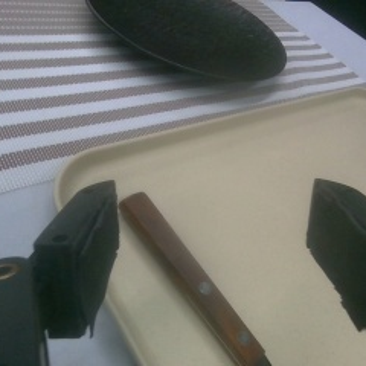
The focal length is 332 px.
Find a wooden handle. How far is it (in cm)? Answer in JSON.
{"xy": [194, 281], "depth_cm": 15.9}
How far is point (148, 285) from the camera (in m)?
0.16
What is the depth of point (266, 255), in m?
0.19
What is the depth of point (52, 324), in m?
0.07
